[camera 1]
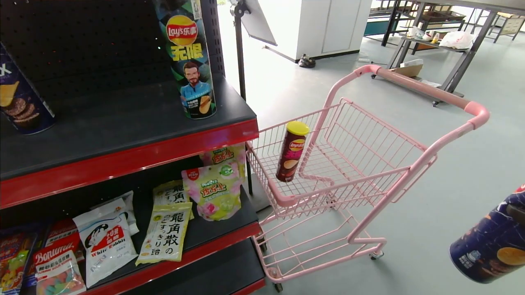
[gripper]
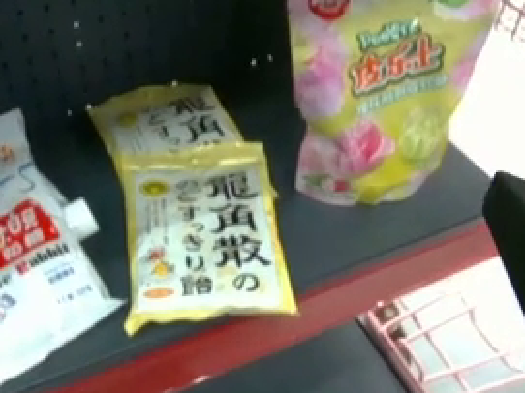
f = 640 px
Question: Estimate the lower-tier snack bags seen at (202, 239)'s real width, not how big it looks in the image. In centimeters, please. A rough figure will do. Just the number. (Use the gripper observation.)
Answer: 12

